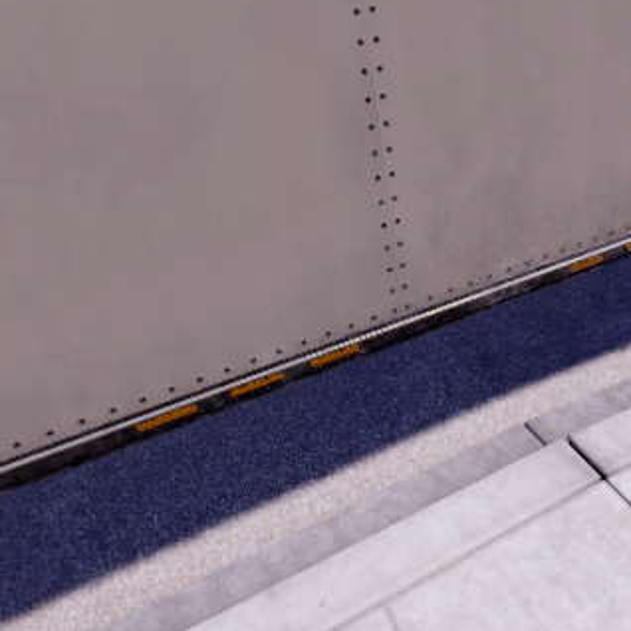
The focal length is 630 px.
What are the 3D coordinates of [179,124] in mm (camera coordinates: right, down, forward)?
(-498, -732, 2441)

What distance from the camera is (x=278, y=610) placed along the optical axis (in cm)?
310

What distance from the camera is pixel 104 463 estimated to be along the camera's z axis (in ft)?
15.0

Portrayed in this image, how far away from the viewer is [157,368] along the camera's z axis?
2935 millimetres

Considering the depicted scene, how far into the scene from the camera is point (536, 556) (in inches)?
118

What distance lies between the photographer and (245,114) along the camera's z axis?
249 centimetres

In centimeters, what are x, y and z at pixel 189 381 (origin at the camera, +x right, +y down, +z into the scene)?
(-53, 27, 302)

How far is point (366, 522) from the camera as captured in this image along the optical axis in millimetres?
3621

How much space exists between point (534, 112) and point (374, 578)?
232 cm

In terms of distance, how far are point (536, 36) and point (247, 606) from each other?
2.91 m

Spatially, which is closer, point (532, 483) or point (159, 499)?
point (532, 483)

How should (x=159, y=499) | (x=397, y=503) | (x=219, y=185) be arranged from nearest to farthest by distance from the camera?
(x=219, y=185), (x=397, y=503), (x=159, y=499)

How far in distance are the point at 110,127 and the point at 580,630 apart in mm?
2720

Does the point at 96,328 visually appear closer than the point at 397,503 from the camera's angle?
Yes

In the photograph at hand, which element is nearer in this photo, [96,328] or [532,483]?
[96,328]

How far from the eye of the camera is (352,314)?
10.2 ft

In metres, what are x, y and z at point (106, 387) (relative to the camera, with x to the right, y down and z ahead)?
(-0.84, 0.27, 2.91)

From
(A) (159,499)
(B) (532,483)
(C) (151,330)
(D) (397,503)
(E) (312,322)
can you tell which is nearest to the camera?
(C) (151,330)

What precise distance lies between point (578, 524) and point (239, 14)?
2737 mm

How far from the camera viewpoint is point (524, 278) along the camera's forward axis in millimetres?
3349

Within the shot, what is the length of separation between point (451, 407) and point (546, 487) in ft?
3.57

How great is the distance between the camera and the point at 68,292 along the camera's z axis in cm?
265

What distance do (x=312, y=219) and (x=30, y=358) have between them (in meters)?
1.21
